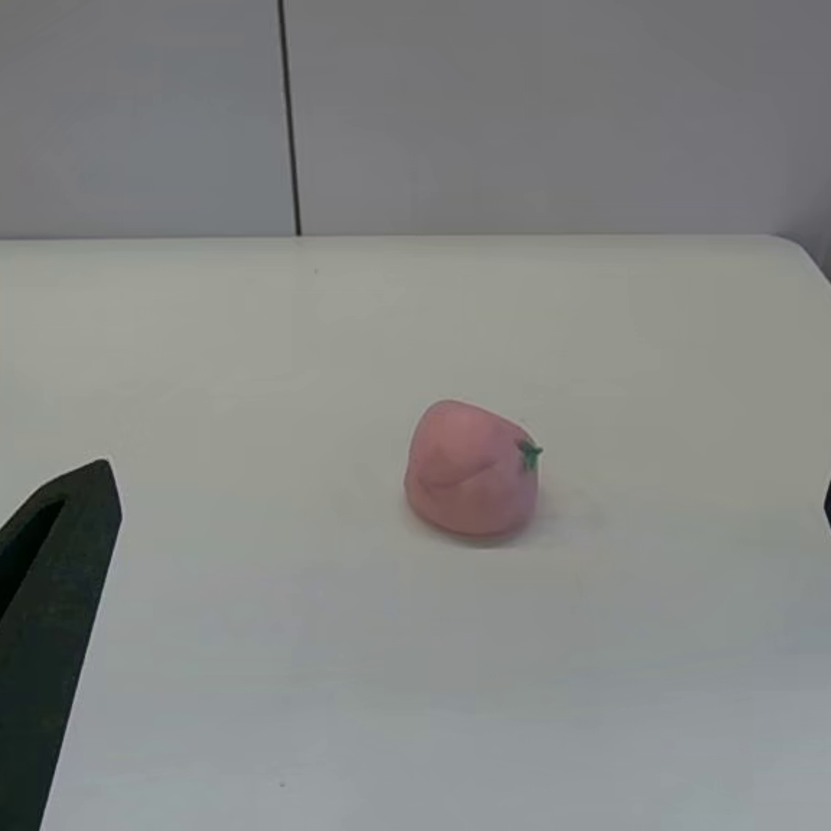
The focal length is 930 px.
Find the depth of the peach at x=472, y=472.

approx. 0.375 m

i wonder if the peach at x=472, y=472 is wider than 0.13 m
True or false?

false

